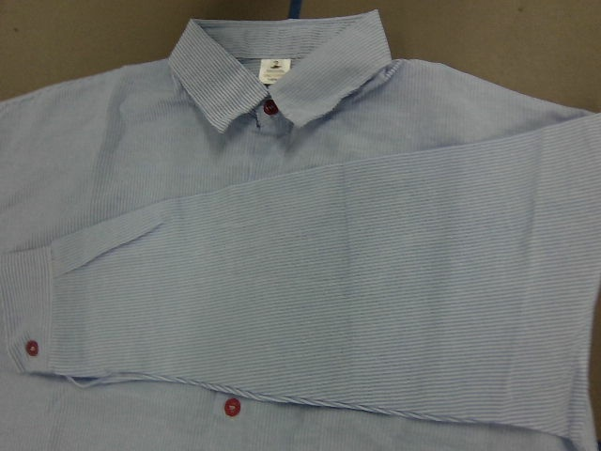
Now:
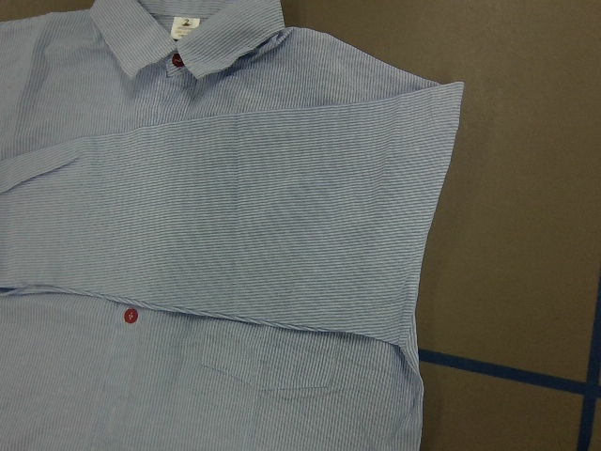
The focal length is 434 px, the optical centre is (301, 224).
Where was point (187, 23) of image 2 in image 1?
[276, 65]
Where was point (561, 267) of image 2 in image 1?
out of view
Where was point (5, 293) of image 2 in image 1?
[87, 384]
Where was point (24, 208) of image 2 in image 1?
[105, 282]
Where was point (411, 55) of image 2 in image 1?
[544, 81]
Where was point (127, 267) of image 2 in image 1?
[224, 349]
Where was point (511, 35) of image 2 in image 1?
out of view
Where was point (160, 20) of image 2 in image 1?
[246, 64]
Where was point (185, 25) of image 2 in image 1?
[274, 68]
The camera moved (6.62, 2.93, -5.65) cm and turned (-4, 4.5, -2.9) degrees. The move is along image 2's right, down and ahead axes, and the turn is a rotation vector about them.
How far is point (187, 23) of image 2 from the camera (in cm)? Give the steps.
In image 1: (276, 65)
Lens distortion: small
Without the rotation = (276, 65) rotated by (4, -4.5, 2.9) degrees = (250, 26)
Disparity in x = 250 - 187 = 63 px
Pixels from centre = 250 - 301 = -51 px
Depth = (focal length * move right - pixels from centre * move ahead) / disparity = (434 * 6.62 - (-51) * (-5.65)) / 63 = (2873.08 - 288.15) / 63 = 2584.93 / 63 = 41.0 cm
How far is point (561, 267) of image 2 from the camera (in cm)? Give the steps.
In image 1: out of view, so can't triangulate
Depth by eye ≈ 36.4 cm
